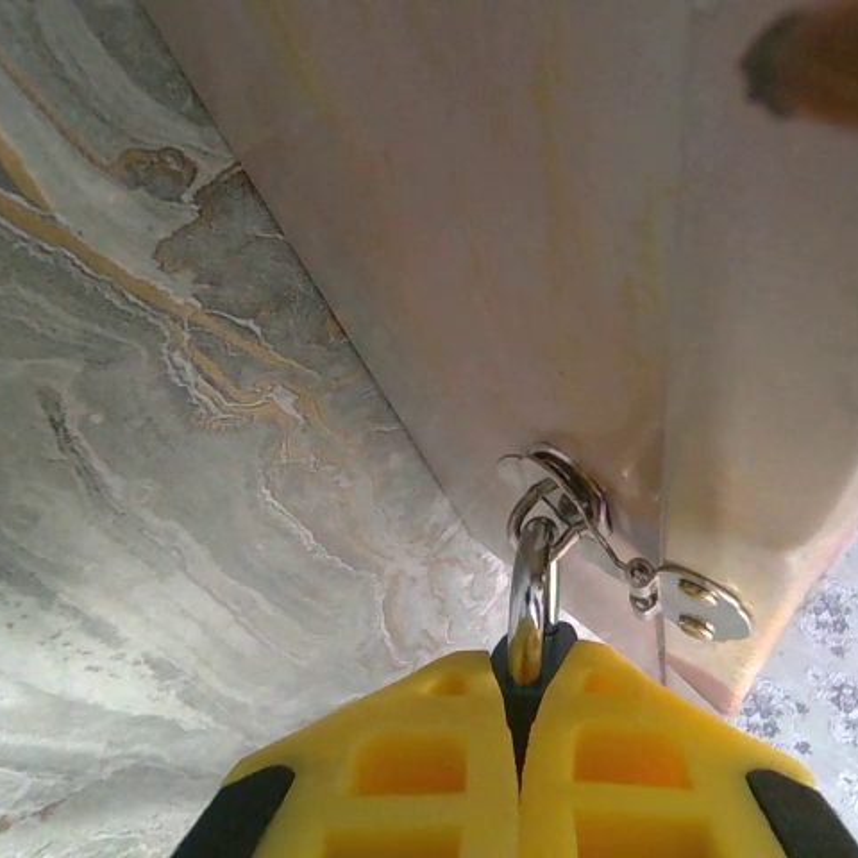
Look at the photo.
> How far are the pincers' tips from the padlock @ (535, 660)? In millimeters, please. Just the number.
12
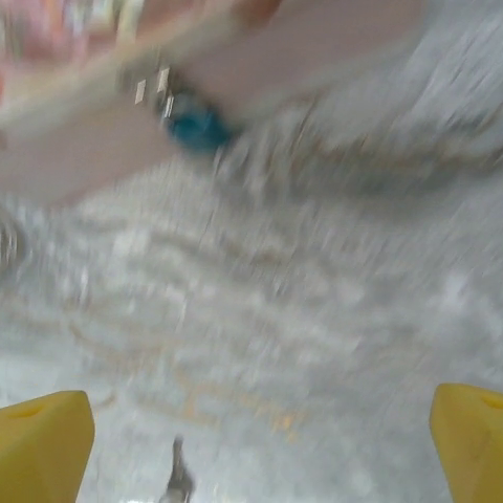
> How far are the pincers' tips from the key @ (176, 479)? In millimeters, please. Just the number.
145
